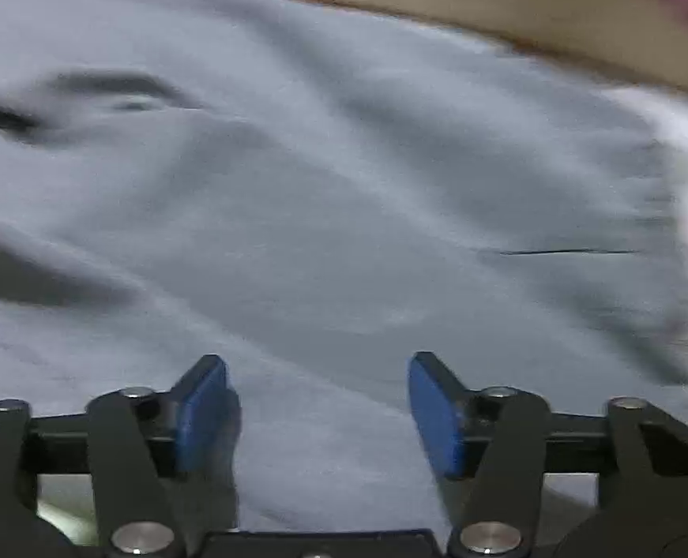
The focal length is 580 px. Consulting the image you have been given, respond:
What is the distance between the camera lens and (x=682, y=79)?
0.460 metres

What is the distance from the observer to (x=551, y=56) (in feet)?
1.604

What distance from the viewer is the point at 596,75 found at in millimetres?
473

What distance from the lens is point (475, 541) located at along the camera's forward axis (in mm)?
58

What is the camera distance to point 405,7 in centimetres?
51.6

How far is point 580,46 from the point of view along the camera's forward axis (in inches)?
18.91

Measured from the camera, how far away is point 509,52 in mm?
483

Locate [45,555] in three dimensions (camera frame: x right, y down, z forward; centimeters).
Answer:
(-3.1, 3.0, 5.1)

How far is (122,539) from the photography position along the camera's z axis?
0.185 feet

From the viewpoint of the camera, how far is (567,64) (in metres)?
0.481
